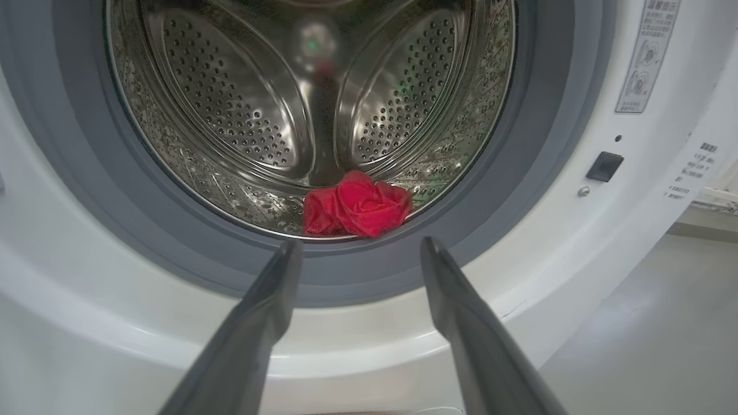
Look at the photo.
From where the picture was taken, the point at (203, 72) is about 17 inches away.
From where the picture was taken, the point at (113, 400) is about 10 inches away.
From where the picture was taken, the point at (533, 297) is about 11 inches away.
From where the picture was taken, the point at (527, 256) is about 10 inches away.
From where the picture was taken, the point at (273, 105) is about 19 inches away.
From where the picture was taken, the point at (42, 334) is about 8 inches away.
